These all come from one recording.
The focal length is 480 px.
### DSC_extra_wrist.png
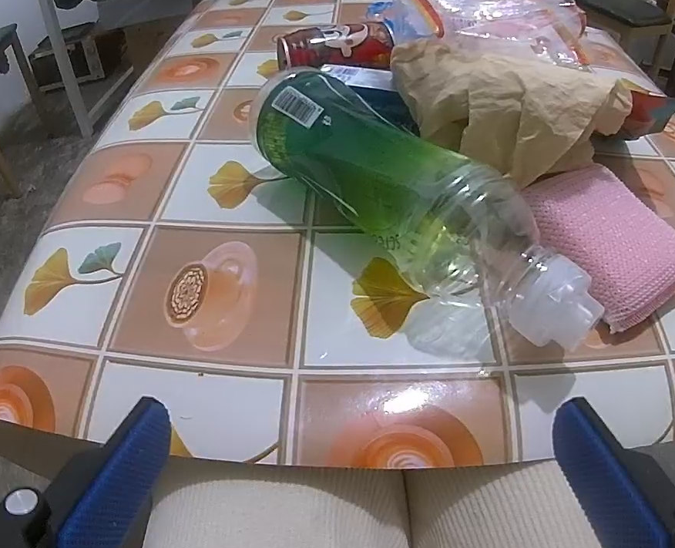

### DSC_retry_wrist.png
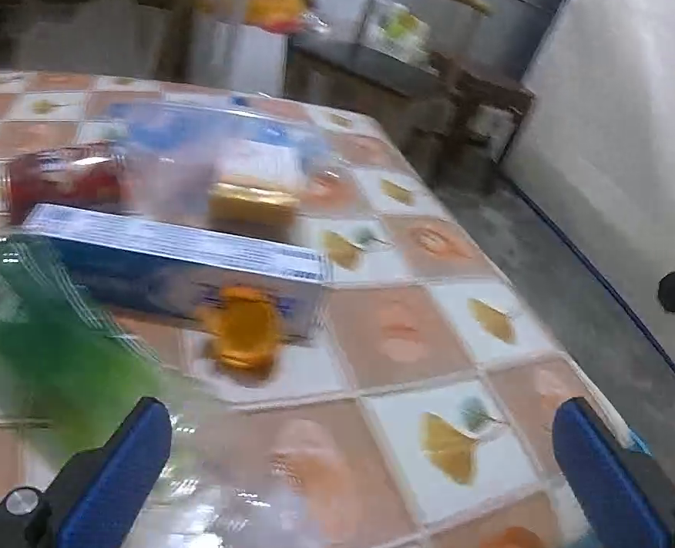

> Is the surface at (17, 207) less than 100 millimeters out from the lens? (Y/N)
N.
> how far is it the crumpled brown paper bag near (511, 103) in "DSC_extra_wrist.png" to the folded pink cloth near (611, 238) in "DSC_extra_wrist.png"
Taking depth into account, the crumpled brown paper bag near (511, 103) in "DSC_extra_wrist.png" and the folded pink cloth near (611, 238) in "DSC_extra_wrist.png" are 89 millimeters apart.
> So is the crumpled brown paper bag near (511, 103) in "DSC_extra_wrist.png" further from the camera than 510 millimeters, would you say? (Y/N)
N.
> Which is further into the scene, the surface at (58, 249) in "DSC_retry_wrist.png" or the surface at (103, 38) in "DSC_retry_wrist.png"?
As for the surface at (58, 249) in "DSC_retry_wrist.png" and the surface at (103, 38) in "DSC_retry_wrist.png", the farther away is the surface at (103, 38) in "DSC_retry_wrist.png".
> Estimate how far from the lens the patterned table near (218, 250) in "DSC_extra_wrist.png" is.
From the lens, the patterned table near (218, 250) in "DSC_extra_wrist.png" is about 271 millimeters away.
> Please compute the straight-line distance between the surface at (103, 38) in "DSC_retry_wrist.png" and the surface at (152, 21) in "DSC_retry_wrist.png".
Going straight from the surface at (103, 38) in "DSC_retry_wrist.png" to the surface at (152, 21) in "DSC_retry_wrist.png" covers 187 millimeters.
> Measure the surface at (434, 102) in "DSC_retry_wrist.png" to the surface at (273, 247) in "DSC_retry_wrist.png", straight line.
The distance separating the surface at (434, 102) in "DSC_retry_wrist.png" and the surface at (273, 247) in "DSC_retry_wrist.png" is roughly 1072 millimeters.
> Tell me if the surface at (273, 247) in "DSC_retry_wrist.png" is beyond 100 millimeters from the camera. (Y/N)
Y.
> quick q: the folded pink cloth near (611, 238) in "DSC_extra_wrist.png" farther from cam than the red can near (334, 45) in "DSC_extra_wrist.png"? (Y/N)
N.
